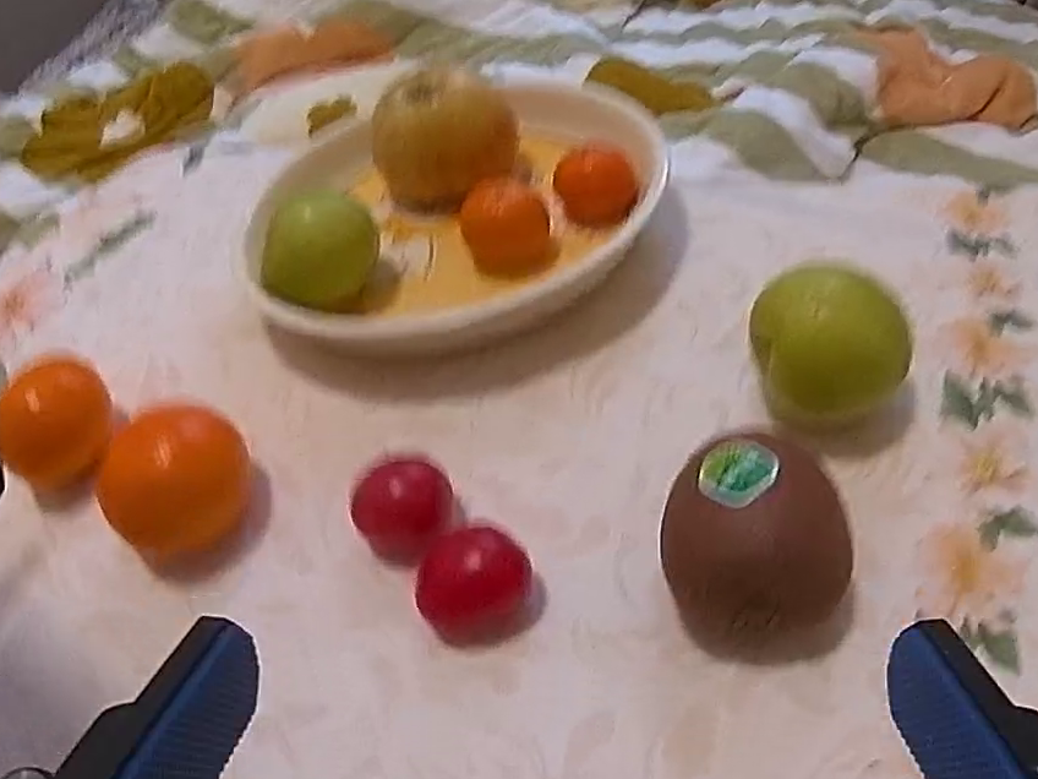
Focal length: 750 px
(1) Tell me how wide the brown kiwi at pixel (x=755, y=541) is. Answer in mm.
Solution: 51
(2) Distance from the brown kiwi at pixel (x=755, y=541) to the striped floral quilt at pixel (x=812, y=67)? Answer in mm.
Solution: 675
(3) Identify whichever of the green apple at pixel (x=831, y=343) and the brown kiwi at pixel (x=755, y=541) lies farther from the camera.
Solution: green apple
